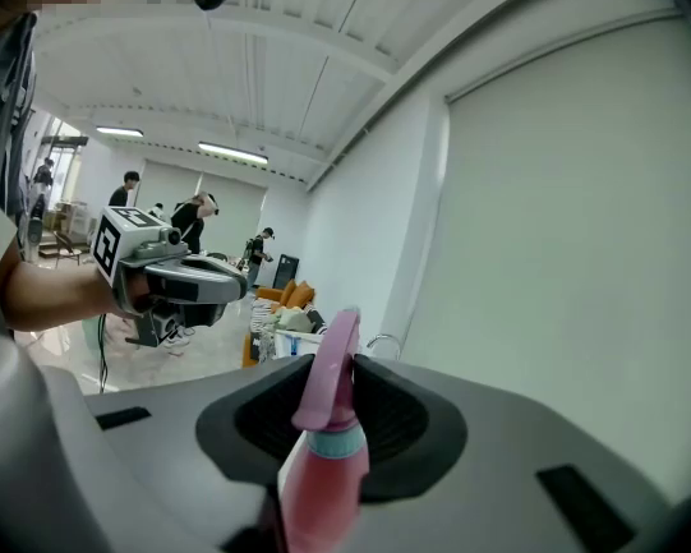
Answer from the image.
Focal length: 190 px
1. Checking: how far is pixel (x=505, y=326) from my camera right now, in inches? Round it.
Somewhere near 24 in.
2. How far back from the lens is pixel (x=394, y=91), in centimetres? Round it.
Approximately 109 cm.
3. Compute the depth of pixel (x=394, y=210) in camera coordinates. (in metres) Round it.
It's roughly 1.13 m from the lens.
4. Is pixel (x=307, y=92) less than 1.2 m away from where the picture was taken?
No.
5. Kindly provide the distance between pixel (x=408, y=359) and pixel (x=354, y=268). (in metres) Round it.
I get 0.76 m.
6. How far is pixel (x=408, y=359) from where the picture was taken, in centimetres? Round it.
Looks like 104 cm.
